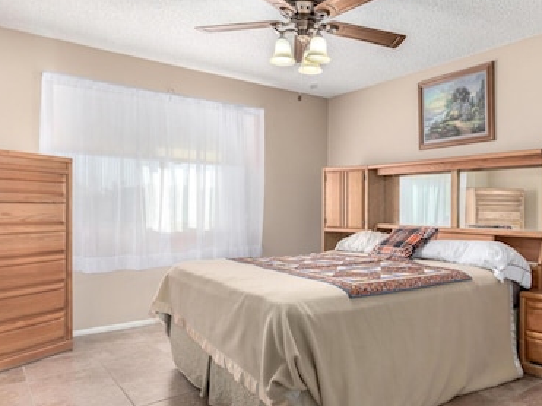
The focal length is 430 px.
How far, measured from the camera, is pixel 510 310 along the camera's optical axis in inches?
120

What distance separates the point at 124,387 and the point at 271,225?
2.83 metres

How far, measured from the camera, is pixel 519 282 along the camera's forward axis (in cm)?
306

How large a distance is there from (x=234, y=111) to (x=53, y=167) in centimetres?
208

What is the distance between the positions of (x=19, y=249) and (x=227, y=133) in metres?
2.40

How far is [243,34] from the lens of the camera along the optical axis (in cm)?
395

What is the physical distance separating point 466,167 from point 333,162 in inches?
91.5

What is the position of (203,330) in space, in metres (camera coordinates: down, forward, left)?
(0.83, 2.89, 0.41)

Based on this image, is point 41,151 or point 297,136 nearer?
point 41,151

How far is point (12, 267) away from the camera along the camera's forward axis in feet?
12.5

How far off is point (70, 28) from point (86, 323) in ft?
9.12

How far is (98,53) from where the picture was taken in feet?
15.3

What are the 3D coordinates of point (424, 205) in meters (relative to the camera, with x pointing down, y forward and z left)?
(0.02, 4.53, -1.71)

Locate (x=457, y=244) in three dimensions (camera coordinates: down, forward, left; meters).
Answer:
(0.36, 3.48, -1.62)

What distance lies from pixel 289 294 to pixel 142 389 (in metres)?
1.59

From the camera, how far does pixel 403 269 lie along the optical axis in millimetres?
3064

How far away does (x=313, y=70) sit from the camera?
9.53 ft

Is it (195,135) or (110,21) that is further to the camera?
(195,135)

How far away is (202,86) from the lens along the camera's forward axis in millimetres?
5187

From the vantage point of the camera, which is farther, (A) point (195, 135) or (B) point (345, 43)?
(A) point (195, 135)

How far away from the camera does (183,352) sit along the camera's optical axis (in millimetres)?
3359

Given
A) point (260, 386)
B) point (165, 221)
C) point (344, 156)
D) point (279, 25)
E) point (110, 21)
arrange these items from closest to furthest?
point (260, 386), point (279, 25), point (110, 21), point (165, 221), point (344, 156)

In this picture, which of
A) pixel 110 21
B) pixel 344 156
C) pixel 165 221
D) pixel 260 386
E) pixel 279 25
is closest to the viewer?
pixel 260 386
